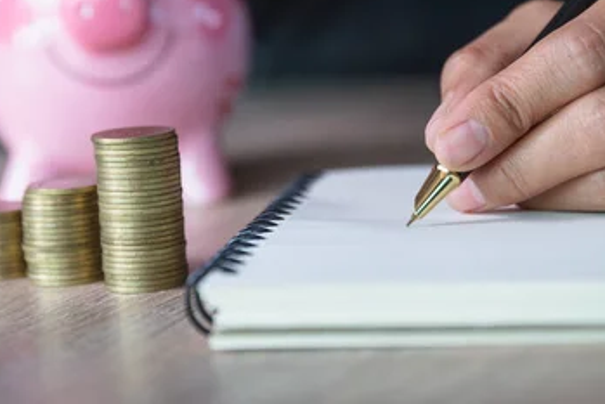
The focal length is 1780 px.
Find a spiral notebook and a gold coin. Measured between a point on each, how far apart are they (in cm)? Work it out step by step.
Spiral notebook: at (446, 271), depth ≈ 41.9 cm
Gold coin: at (137, 160), depth ≈ 46.4 cm
Difference in the image plane ≈ 8.1 cm
Depth difference = 46.4 - 41.9 = 4.5 cm
Straight-line distance = √(difference in the image plane² + depth difference²) = √(8.1² + 4.5²) = 9.3 cm
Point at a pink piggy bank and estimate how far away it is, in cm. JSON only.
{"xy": [106, 28], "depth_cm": 56.9}
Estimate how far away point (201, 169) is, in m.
0.603
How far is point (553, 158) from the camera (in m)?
0.472
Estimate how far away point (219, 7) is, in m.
0.604
